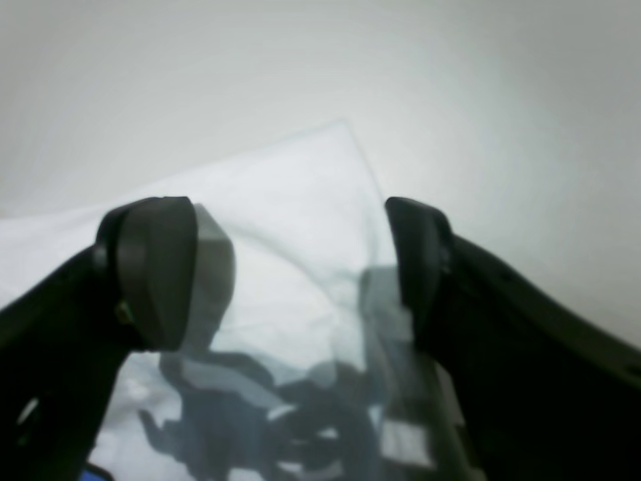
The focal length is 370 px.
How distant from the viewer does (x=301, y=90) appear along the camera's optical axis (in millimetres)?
127

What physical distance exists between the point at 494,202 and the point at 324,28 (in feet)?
0.267

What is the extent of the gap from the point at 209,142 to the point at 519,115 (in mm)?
104

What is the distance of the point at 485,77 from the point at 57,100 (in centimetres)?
16.7

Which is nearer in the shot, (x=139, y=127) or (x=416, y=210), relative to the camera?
(x=416, y=210)

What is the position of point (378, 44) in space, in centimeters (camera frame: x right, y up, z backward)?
(1.9, 6.5, -12.2)

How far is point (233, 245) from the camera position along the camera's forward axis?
0.132 metres

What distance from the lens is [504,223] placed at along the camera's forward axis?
113mm

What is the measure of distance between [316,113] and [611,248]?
0.098 meters

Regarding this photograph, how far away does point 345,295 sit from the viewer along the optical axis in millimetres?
118

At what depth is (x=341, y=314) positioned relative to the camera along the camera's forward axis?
11.5cm

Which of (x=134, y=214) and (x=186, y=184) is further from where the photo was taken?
(x=186, y=184)

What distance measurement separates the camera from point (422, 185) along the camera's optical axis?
0.389 feet

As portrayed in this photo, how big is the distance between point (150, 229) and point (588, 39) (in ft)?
0.433

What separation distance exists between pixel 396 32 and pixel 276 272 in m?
0.090

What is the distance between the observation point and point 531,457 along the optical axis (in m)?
0.065

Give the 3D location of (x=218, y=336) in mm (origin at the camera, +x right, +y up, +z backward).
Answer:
(-36, -34, -129)

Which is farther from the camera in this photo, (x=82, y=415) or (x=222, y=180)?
(x=222, y=180)

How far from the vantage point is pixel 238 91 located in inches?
5.21

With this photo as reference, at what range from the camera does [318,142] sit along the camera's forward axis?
0.125 m

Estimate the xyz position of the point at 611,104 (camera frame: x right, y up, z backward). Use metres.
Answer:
(0.084, 0.039, -0.108)
